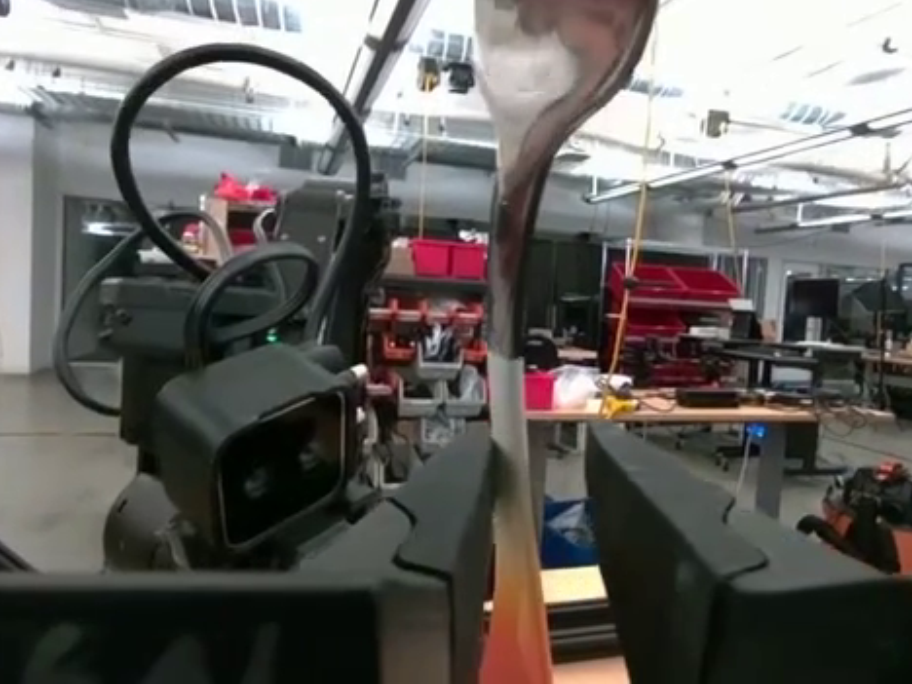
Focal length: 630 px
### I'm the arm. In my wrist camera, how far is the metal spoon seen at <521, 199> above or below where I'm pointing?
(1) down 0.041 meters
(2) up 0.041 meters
2

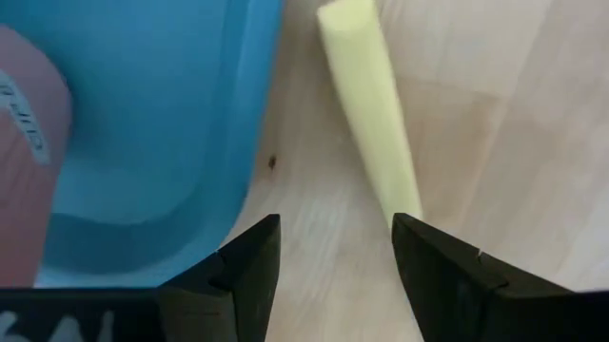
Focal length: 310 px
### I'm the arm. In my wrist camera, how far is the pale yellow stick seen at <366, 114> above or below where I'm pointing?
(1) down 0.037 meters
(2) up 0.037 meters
2

